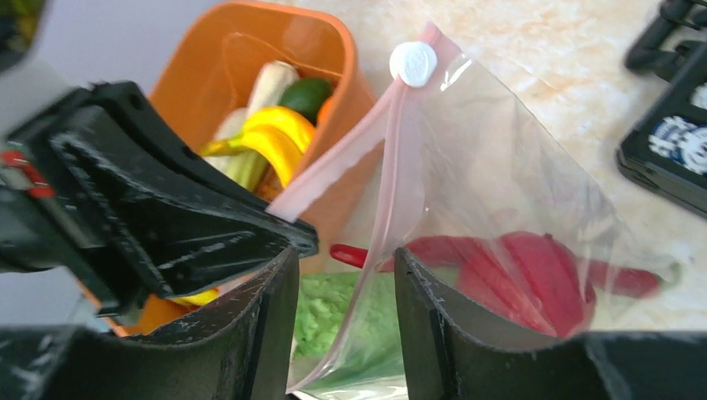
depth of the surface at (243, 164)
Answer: 50.1 centimetres
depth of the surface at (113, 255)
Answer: 17.3 centimetres
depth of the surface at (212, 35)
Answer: 48.9 centimetres
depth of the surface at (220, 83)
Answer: 53.7 centimetres
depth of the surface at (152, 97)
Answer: 47.1 centimetres
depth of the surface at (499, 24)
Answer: 47.9 centimetres
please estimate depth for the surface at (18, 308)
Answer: 60.5 centimetres
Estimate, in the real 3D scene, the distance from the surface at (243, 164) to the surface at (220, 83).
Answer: 13.2 centimetres
